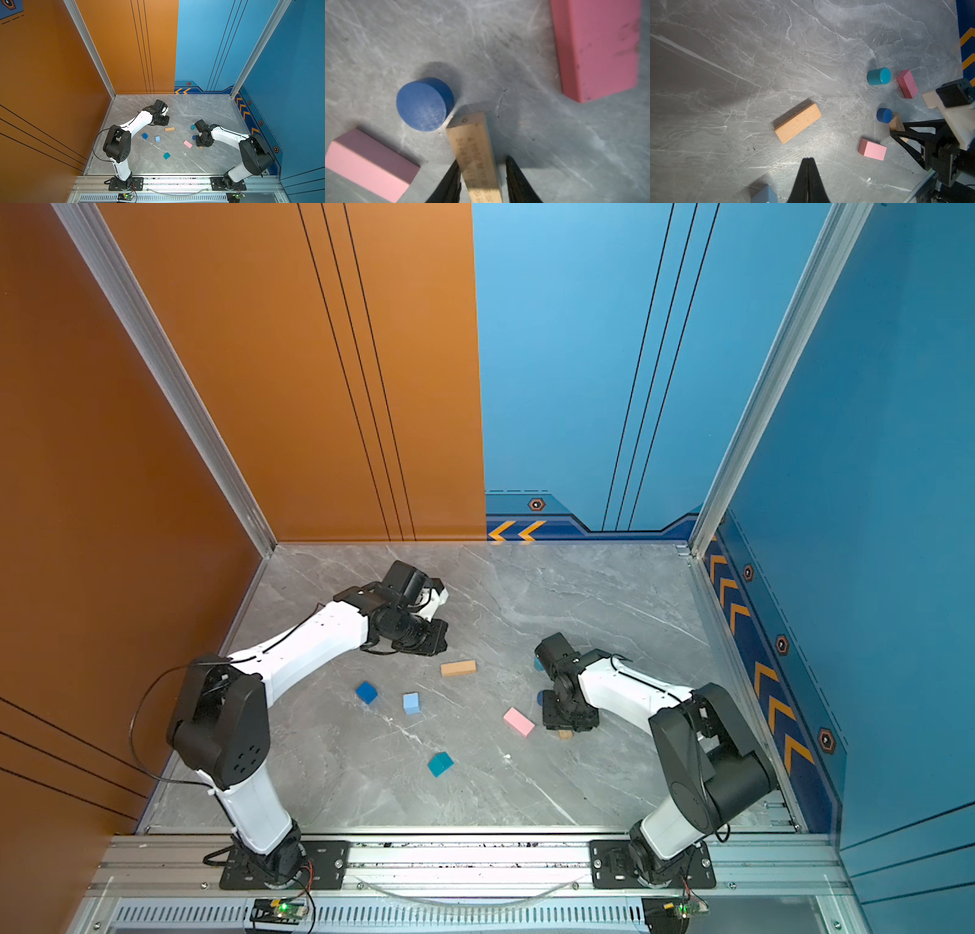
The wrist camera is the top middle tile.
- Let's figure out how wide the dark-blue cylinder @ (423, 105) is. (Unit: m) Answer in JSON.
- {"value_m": 0.029}
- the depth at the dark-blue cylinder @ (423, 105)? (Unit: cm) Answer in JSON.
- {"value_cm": 6.6}
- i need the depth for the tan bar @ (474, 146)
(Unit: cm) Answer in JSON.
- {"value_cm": 7.4}
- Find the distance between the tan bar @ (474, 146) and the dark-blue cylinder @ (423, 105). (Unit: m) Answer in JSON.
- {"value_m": 0.039}
